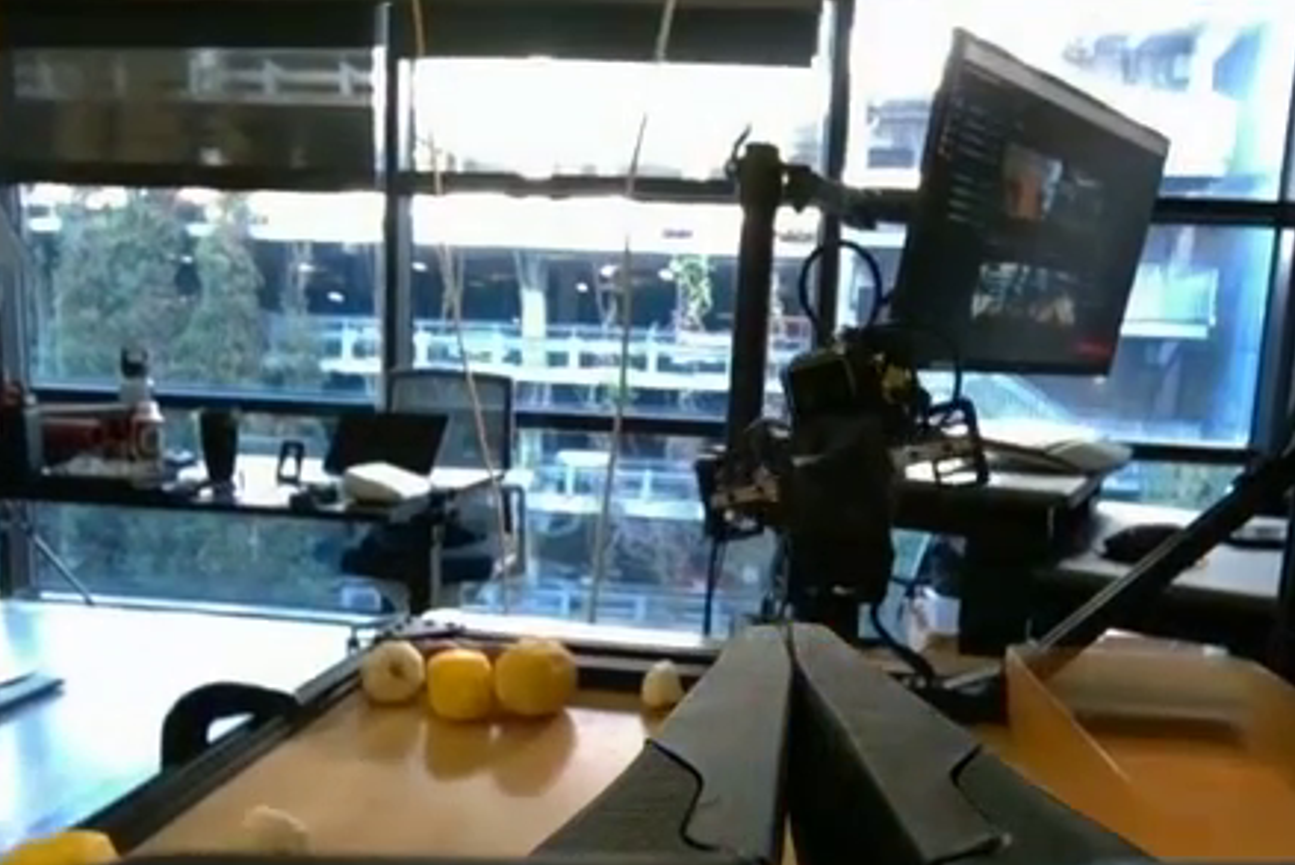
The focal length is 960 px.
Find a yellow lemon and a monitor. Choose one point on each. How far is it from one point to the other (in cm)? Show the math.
Yellow lemon: pixel (39, 854), depth ~ 40.8 cm
Monitor: pixel (1042, 166), depth ~ 118.8 cm
Difference in the image plane ~ 91.1 cm
Depth difference = 118.8 - 40.8 = 78.0 cm
Distance = sqrt(difference in the image plane**2 + depth difference**2) = sqrt(91.1**2 + 78.0**2) = 119.9 cm
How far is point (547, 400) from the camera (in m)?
3.528
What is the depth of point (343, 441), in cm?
254.1
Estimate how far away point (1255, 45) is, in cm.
312.9
